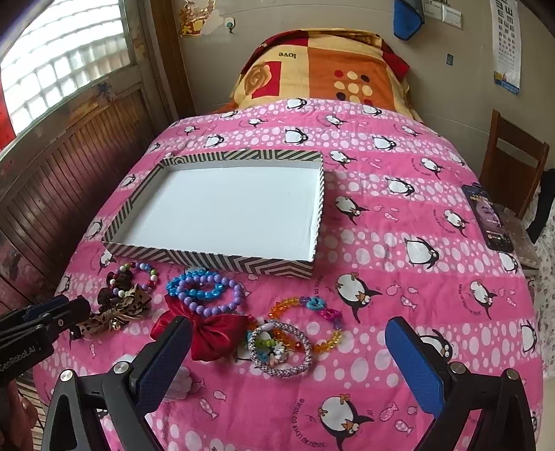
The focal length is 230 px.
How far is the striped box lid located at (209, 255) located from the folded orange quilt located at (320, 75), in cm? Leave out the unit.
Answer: 60.8
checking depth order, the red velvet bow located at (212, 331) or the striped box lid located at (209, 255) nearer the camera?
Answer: red velvet bow
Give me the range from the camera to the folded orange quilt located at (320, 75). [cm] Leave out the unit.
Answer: 56.2
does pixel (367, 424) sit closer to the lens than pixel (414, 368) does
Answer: no
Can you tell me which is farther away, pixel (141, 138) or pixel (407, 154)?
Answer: pixel (141, 138)
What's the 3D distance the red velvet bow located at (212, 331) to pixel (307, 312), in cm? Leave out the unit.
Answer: 10.0
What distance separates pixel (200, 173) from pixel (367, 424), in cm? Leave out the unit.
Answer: 46.3
